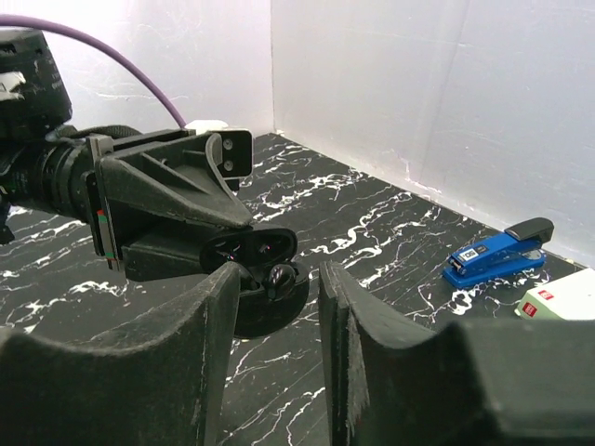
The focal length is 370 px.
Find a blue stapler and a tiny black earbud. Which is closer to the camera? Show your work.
Blue stapler: at (509, 253), depth ≈ 45.2 cm
Tiny black earbud: at (280, 282), depth ≈ 16.2 cm
Compare the depths: 16.2 < 45.2
Answer: tiny black earbud
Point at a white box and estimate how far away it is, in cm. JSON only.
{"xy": [567, 297], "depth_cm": 37.7}
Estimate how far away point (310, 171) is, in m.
0.700
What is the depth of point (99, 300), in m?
0.415
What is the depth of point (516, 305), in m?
0.420
